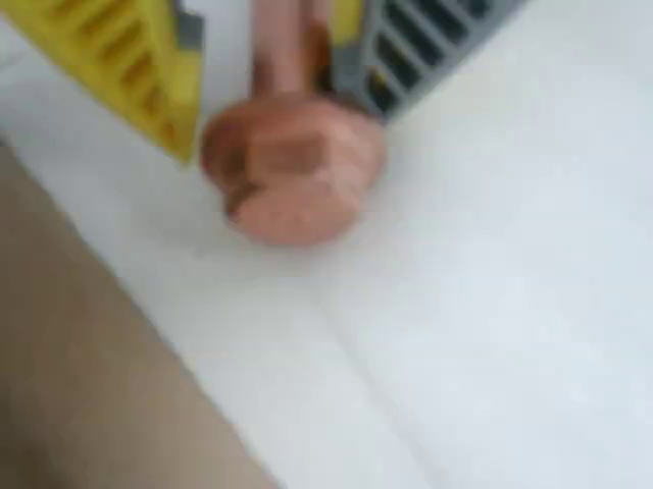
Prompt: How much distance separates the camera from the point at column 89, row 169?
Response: 12.1 cm

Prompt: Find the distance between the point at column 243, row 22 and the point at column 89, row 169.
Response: 5.7 cm

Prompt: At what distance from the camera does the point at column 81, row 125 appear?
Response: 12.0 cm

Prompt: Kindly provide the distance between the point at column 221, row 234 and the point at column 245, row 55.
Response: 5.0 cm

